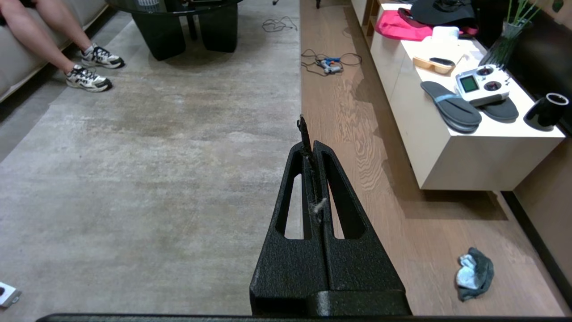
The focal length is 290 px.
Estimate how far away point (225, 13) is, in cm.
187.8
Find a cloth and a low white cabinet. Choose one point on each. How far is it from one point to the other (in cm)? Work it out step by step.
Cloth: pixel (474, 274), depth ≈ 100.5 cm
Low white cabinet: pixel (473, 157), depth ≈ 101.8 cm
Offset in the image plane ≈ 41.1 cm
Depth offset = 101.8 - 100.5 = 1.3 cm
Total distance = √(offset in the image plane² + depth offset²) = √(41.1² + 1.3²) = 41.1 cm
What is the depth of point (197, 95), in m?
1.73
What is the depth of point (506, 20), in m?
1.07
